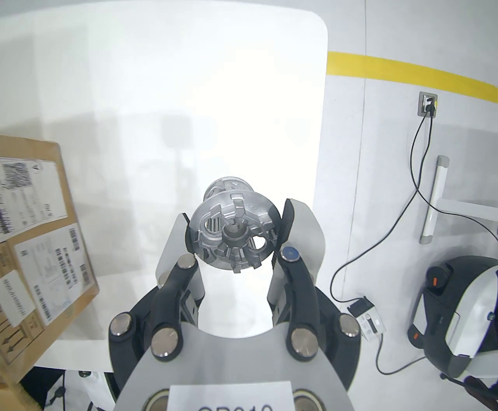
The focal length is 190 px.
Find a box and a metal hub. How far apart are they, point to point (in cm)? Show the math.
Box: pixel (47, 280), depth ≈ 20.1 cm
Metal hub: pixel (234, 214), depth ≈ 10.3 cm
Offset across the image ≈ 24.0 cm
Depth offset = 20.1 - 10.3 = 9.8 cm
Distance = √(offset across the image² + depth offset²) = √(24.0² + 9.8²) = 25.9 cm
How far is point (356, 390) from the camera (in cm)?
119.0
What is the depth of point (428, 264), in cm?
101.9
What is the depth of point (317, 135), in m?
0.278
